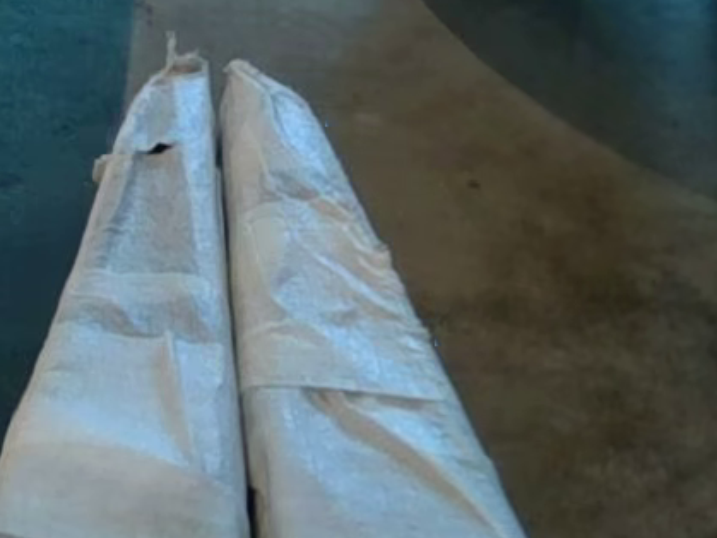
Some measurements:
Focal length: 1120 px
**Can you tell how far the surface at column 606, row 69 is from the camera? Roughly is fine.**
approx. 119 cm

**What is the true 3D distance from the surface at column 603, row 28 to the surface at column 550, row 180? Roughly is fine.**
approx. 24 cm

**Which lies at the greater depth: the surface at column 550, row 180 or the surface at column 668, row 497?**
the surface at column 550, row 180

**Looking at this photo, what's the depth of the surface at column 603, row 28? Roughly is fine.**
approx. 123 cm

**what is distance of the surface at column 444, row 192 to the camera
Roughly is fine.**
approx. 105 cm

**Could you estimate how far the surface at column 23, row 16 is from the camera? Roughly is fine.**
approx. 111 cm

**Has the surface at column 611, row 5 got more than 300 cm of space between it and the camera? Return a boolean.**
false

